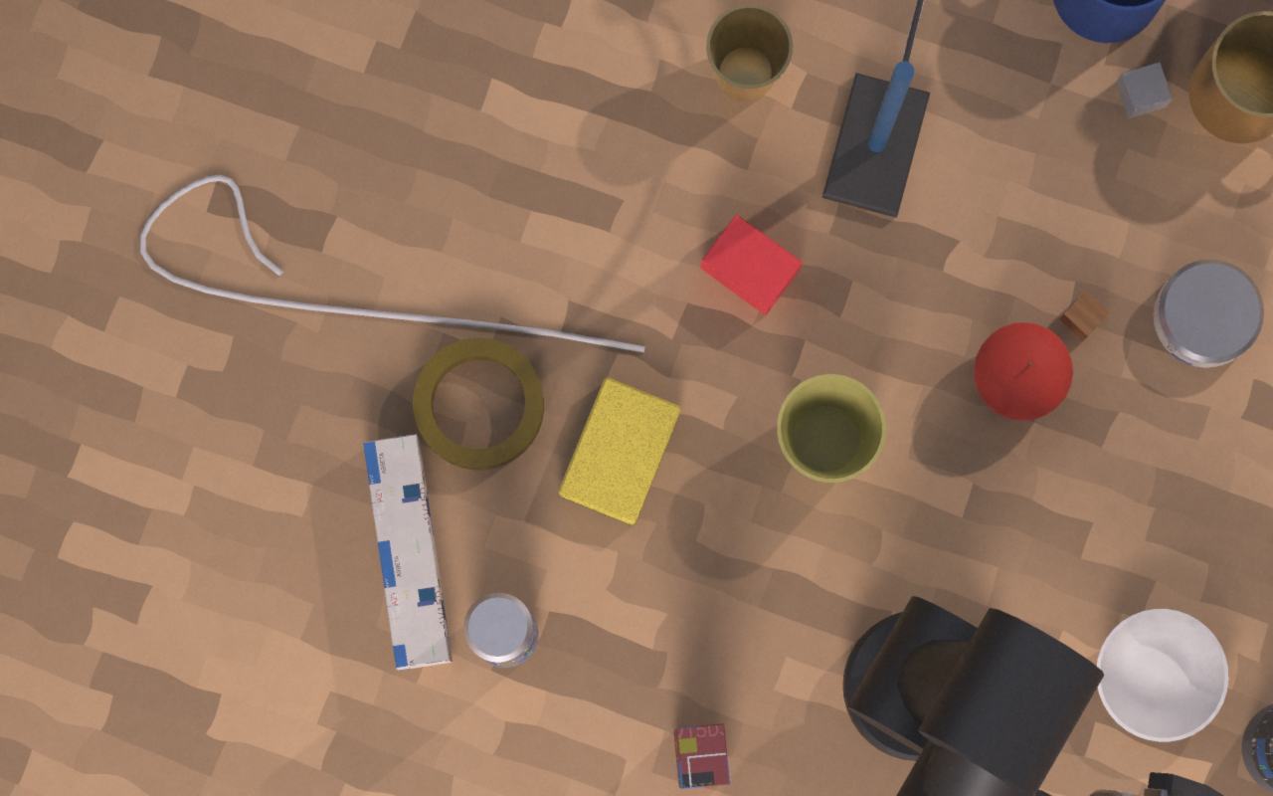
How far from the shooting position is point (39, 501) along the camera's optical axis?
2385mm

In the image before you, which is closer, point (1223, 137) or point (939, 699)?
point (939, 699)

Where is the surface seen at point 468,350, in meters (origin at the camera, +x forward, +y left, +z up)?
(2.376, 0.136, 0.038)

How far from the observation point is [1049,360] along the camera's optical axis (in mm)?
2327

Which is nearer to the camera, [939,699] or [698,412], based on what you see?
[939,699]

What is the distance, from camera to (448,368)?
238.1 cm

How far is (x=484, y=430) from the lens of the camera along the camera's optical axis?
2.392m

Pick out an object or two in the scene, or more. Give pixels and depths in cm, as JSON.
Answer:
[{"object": "box", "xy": [751, 265], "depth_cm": 236.9}, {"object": "bowl", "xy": [1163, 675], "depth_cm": 236.2}]

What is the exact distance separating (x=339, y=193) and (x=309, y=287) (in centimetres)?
8.1

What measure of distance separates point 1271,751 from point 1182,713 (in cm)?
11.7

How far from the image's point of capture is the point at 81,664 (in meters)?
2.369

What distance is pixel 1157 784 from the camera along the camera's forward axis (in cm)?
218.4

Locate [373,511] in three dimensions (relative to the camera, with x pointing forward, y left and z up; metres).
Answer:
(2.345, 0.210, -0.091)

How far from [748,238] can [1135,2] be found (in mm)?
383

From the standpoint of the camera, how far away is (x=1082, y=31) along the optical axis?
241.7 centimetres

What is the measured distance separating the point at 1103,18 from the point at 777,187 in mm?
297

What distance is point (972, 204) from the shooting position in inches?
95.05
